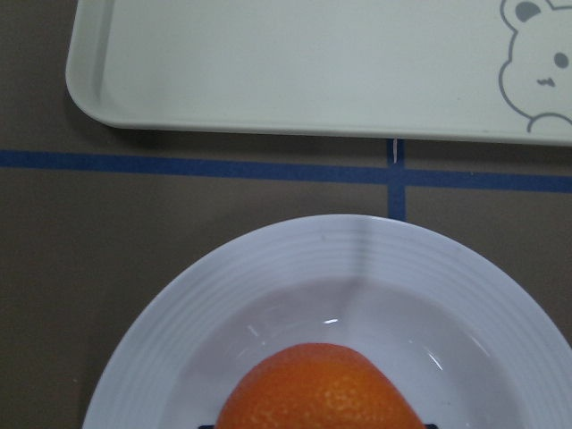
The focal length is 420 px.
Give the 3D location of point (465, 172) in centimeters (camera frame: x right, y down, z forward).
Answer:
(10.1, -2.6, 23.6)

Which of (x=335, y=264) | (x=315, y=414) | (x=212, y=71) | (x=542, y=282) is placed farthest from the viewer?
(x=212, y=71)

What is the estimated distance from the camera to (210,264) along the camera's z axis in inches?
7.26

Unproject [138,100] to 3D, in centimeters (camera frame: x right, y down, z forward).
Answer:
(-8.5, -6.7, 23.9)

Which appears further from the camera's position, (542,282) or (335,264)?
(542,282)

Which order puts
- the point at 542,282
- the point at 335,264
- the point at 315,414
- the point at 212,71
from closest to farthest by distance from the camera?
the point at 315,414 < the point at 335,264 < the point at 542,282 < the point at 212,71

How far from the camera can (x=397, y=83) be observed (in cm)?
24.6

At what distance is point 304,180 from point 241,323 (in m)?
0.09

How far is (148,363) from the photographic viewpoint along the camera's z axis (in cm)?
17.5

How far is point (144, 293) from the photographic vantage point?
21.5 centimetres

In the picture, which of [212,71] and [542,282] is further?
[212,71]

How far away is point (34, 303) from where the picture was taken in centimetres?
21.3

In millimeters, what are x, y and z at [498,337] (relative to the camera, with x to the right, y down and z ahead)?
(94, 53, 184)

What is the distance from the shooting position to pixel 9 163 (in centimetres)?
23.1

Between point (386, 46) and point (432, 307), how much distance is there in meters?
0.16

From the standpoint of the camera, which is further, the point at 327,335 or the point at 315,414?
the point at 327,335

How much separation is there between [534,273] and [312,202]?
4.94 inches

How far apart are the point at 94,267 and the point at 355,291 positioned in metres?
0.14

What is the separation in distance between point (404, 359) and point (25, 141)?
0.769 ft

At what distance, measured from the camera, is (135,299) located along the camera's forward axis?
0.21 metres

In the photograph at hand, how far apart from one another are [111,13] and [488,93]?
9.13 inches

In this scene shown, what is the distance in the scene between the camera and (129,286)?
21.6 cm

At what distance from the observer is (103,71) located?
0.24m
